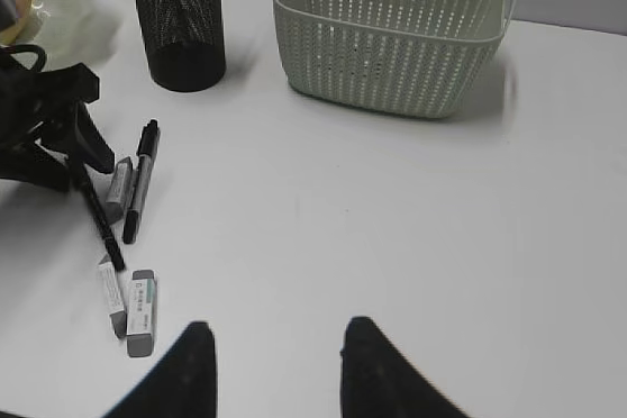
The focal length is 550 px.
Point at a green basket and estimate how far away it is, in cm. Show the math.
Location: (392, 51)
Edges: (281, 59), (491, 59)
Apparent size = 491 − 281 = 210 px
True size ≈ 17.7 cm
Depth = focal length × true size ÷ apparent size = 550 × 17.7 ÷ 210 = 46.4 cm
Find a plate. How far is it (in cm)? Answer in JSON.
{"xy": [78, 24], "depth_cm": 55.5}
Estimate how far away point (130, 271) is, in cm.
39.0
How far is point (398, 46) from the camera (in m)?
0.439
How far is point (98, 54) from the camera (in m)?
0.547
